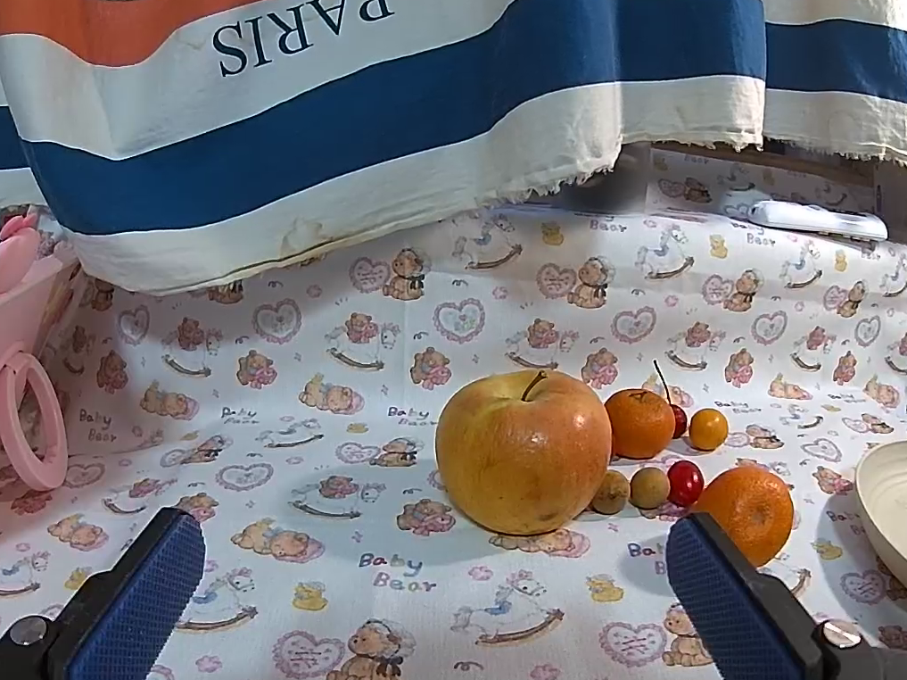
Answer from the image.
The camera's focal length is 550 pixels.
Is the big striped cloth @ (253,13) closer to the right or left edge of the photo? -> left
Which half of the photo could you skip when looking for the small yellow fruit @ (649,481), right or left? -> left
